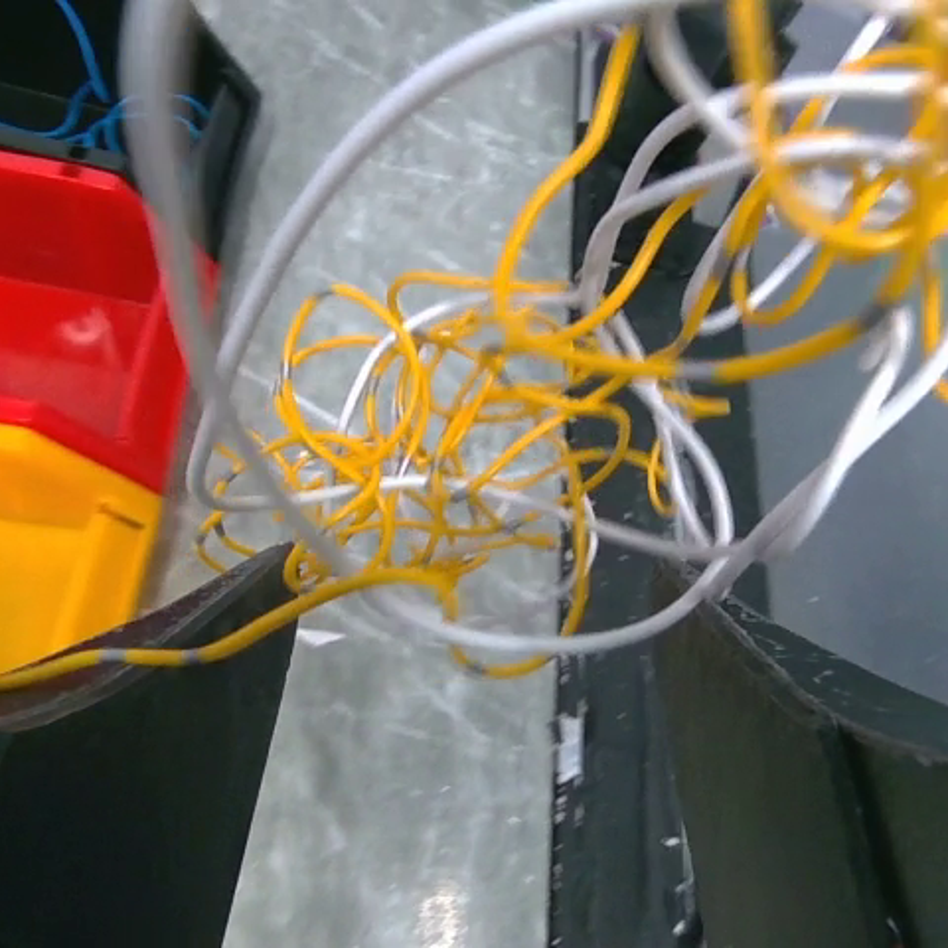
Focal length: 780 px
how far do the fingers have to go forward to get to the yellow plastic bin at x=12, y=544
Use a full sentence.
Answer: In the pointing direction, the distance still to close between the jaws and the yellow plastic bin is 10.2 cm.
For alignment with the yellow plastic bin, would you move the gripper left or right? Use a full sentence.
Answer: With respect to the fingers, the yellow plastic bin is located on the left.
